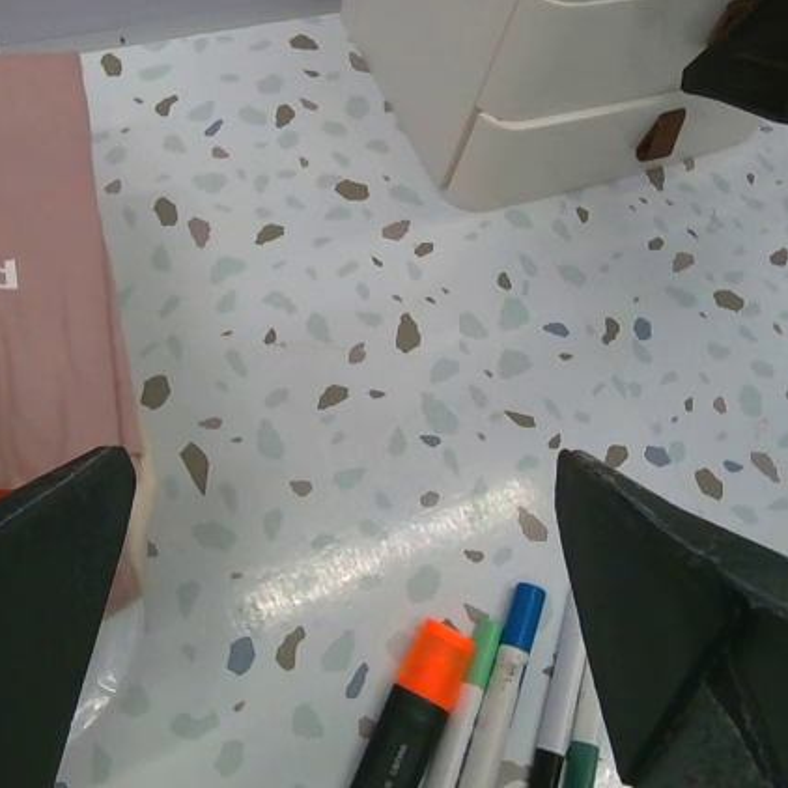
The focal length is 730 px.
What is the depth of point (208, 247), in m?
0.415
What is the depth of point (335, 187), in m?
0.450
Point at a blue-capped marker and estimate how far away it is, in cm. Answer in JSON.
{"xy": [492, 731], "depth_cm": 31.9}
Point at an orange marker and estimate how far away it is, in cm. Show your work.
Location: (413, 717)
Edges: (387, 701), (442, 725)
Apparent span = sqrt((442 - 387)**2 + (725 - 701)**2) = 60 px
Physical span ~ 2.6 cm
Distance = focal length * physical span / apparent span = 730 * 2.6 / 60 = 31.6 cm
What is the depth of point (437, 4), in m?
0.400
